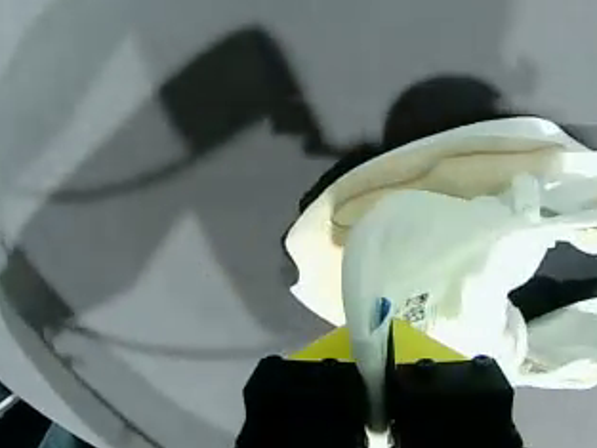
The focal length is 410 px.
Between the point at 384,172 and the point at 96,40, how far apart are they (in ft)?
0.779

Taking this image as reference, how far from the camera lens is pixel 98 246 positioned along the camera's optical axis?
1.010 ft

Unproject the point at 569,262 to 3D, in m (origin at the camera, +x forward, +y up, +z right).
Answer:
(0.191, -0.026, 0.150)

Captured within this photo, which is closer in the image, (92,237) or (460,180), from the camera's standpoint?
(460,180)

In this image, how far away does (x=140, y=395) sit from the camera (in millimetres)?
352

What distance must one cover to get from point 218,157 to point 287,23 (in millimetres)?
89

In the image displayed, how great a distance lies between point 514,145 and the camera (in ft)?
0.542

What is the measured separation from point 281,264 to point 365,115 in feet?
0.340

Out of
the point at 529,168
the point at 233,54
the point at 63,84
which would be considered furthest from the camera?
the point at 63,84

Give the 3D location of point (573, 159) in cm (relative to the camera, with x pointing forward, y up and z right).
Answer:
(15.4, 2.8, 12.6)

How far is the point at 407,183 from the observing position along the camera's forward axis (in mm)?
181

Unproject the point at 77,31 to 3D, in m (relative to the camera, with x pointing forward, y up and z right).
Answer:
(0.262, 0.140, -0.187)

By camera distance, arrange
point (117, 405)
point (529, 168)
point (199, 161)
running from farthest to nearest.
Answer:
point (117, 405) → point (199, 161) → point (529, 168)

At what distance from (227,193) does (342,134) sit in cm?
8.2

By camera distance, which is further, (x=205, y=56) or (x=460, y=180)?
(x=205, y=56)

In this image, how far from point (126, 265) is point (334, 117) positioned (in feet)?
0.663

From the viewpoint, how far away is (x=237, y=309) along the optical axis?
0.274 m

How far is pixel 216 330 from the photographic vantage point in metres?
0.287

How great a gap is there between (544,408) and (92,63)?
0.411m

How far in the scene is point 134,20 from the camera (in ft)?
0.787

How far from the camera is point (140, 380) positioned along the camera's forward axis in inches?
13.49

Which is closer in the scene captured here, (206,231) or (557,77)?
(557,77)

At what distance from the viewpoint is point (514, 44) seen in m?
0.169
